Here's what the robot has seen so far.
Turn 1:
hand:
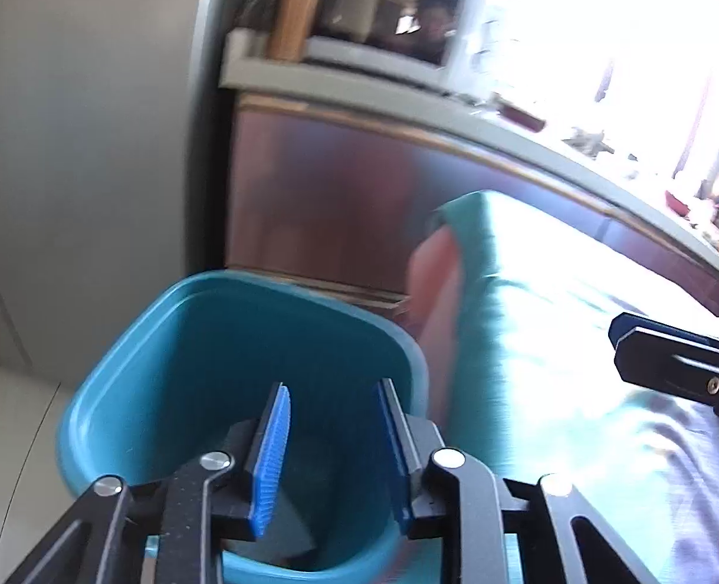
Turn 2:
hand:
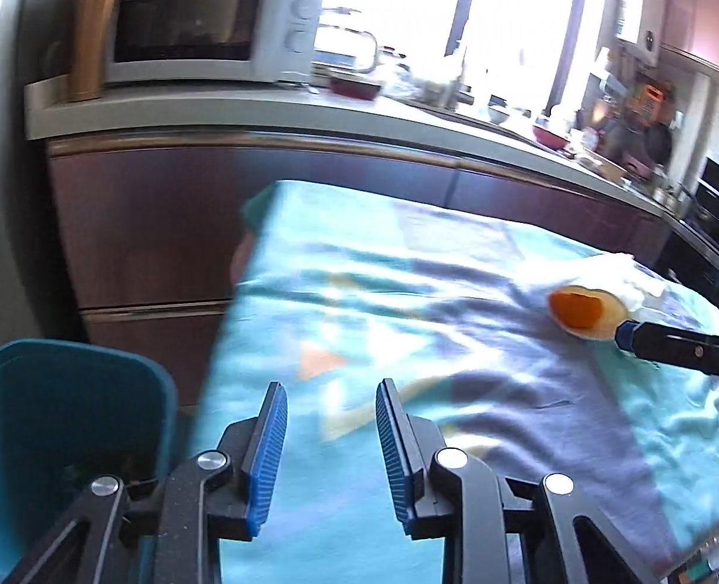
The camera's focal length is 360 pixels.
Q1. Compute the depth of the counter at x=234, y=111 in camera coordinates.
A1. 0.457 m

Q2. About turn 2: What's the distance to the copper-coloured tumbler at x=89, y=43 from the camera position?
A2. 0.330 m

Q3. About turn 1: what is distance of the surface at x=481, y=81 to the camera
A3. 0.638 m

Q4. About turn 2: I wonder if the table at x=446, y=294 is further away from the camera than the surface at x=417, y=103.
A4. no

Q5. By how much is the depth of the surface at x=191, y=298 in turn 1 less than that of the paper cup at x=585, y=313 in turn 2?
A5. 0.049 m

